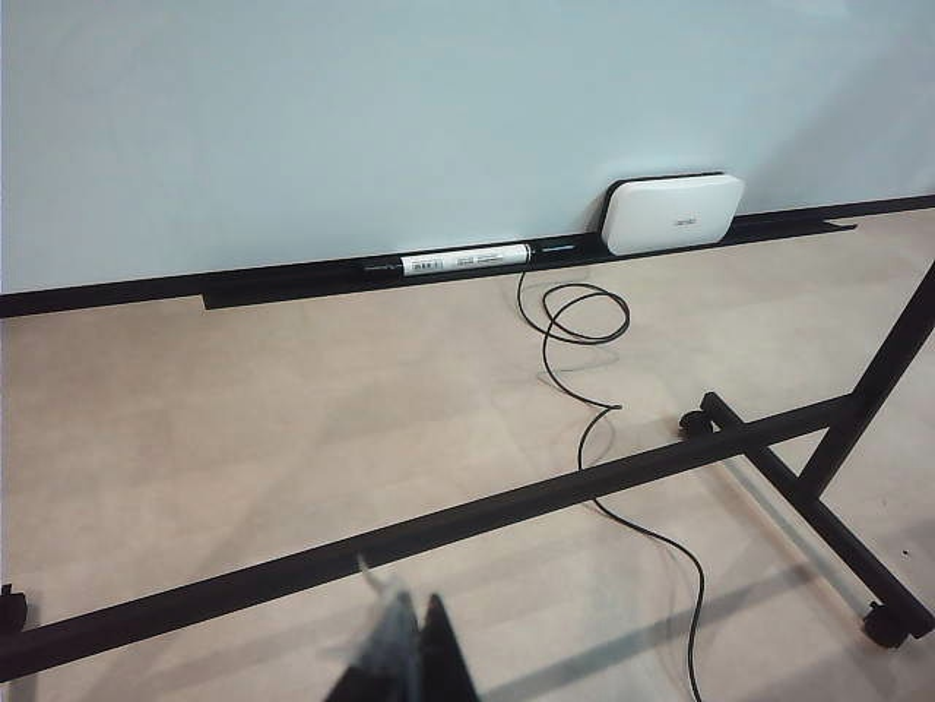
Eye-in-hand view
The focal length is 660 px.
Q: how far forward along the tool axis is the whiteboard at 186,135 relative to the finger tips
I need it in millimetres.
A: 340mm.
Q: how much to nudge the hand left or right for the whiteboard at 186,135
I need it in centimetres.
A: Left by 16.7cm.
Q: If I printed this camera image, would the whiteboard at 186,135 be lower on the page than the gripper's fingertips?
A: No.
